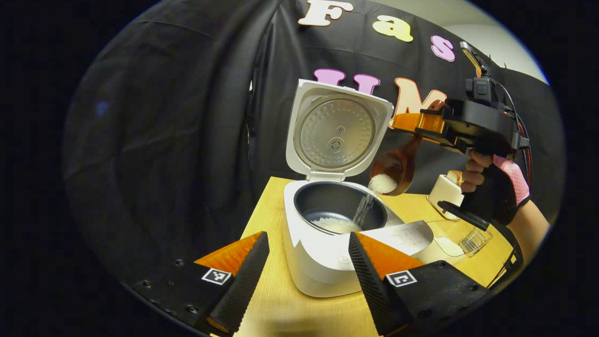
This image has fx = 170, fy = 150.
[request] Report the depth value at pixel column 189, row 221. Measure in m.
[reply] 0.514
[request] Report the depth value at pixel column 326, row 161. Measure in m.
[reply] 0.391
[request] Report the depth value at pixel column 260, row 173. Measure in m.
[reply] 0.780
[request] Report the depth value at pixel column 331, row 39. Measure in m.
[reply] 0.568
